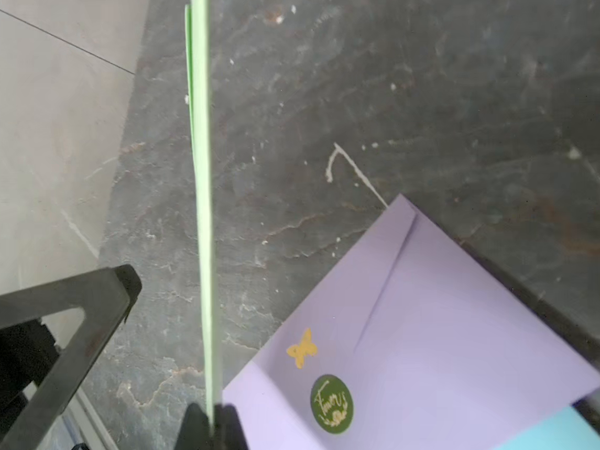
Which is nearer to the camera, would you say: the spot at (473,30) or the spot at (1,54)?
The spot at (473,30)
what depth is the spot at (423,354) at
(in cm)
~20.9 cm
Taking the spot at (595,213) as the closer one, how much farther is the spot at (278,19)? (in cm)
~12.1 cm
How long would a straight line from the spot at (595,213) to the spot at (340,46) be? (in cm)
~16.8 cm
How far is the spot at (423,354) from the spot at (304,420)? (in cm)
~9.0 cm
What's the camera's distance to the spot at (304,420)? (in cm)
~24.2 cm
